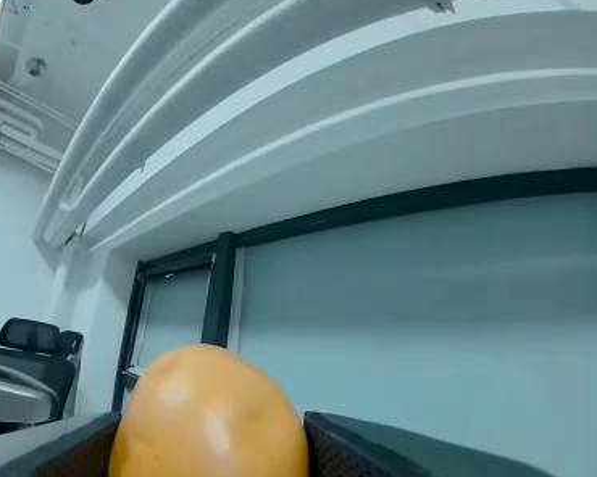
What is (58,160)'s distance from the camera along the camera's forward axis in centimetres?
168.6

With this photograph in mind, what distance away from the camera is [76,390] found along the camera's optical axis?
97.6 centimetres

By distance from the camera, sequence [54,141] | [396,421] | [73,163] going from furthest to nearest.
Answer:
[54,141] > [73,163] > [396,421]

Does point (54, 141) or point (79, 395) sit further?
point (54, 141)

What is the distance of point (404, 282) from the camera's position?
874 millimetres

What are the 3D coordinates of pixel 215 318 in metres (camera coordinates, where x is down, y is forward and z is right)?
(0.367, 1.044, -0.375)

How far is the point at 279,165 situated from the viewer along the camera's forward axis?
0.870 metres

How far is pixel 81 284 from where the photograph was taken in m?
1.622

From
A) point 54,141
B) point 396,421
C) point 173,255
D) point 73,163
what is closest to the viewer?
point 396,421

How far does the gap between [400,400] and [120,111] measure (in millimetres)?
1457

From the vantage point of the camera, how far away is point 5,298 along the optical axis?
116.3 centimetres

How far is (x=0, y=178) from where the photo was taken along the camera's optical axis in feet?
4.381

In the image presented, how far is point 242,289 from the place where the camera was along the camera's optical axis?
1172 millimetres

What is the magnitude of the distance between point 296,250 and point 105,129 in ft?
3.290

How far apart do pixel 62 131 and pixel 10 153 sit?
2.118 feet

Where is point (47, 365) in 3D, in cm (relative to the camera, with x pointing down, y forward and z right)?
(59.8, 68.1, -124.0)

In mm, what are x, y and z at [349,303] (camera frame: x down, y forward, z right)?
(235, 923, 196)

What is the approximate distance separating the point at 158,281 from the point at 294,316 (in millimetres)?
1138

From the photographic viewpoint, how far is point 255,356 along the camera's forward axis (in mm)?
980

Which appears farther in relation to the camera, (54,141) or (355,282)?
(54,141)

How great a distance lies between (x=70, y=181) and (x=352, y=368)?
1728 millimetres

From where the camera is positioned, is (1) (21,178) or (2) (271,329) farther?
(1) (21,178)

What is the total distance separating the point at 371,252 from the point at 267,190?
0.456 metres
